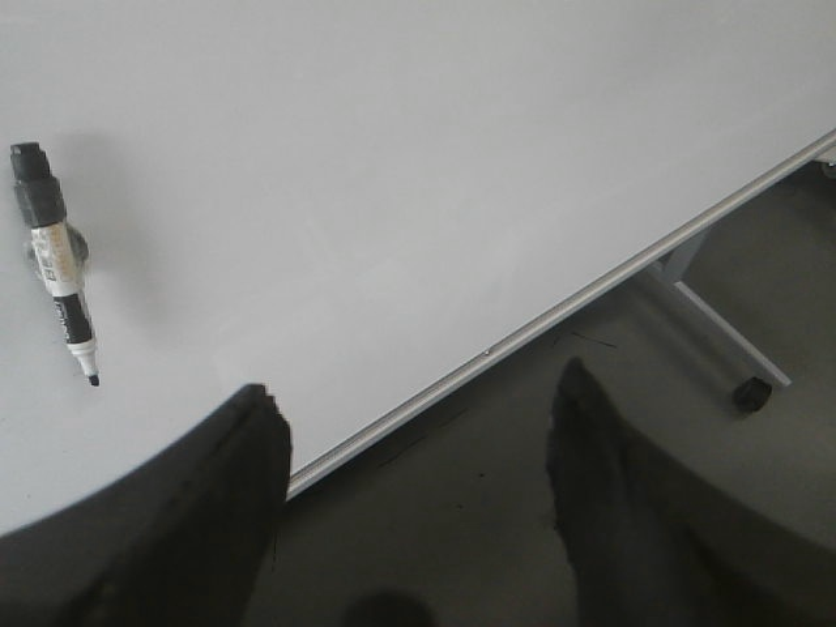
<question>What is the maximum extent of the marker (centimetres)? Roughly is fine.</question>
<answer>12 cm</answer>
